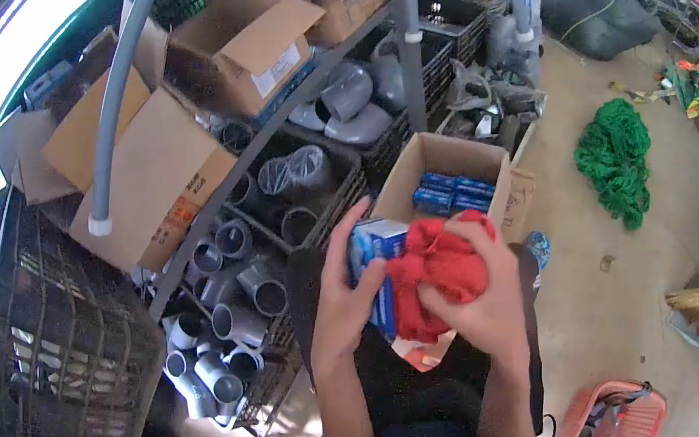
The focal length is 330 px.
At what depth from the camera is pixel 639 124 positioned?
3.243ft

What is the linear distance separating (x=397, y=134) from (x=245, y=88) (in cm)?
66.3

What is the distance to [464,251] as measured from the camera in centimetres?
25.3

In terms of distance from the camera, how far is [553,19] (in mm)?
1304

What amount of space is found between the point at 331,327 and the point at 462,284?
135mm

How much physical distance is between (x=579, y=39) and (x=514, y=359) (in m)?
1.892

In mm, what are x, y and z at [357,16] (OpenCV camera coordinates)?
(-4, -389, 544)

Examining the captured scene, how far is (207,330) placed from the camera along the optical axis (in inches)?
35.81

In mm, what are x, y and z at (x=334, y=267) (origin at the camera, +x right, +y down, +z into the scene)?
(-15, 46, 309)

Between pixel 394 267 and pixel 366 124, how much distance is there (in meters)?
0.824

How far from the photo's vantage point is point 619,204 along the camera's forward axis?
0.948 metres

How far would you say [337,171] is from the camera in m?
0.997

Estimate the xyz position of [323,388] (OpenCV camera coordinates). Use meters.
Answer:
(-0.035, 0.181, 0.316)

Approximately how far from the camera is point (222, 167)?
47.3 centimetres

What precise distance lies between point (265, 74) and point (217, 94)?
81 millimetres

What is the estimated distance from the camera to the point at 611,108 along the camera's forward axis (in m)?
1.058

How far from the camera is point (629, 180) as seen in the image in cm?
93.0
